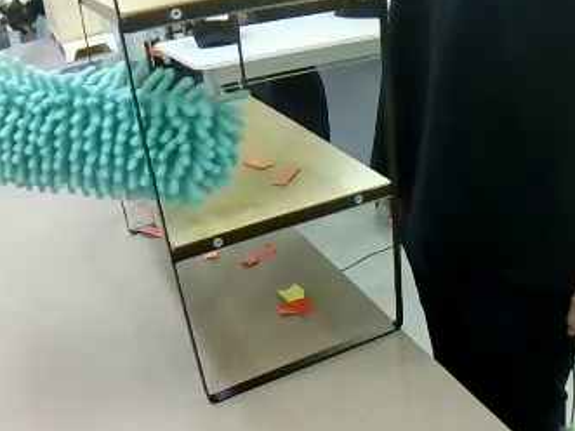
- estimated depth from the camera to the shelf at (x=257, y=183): 58.1 cm
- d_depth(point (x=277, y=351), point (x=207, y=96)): 12.3 cm
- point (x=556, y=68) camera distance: 52.5 cm
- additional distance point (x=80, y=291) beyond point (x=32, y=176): 28.0 cm
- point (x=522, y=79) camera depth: 55.0 cm
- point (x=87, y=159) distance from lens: 48.8 cm
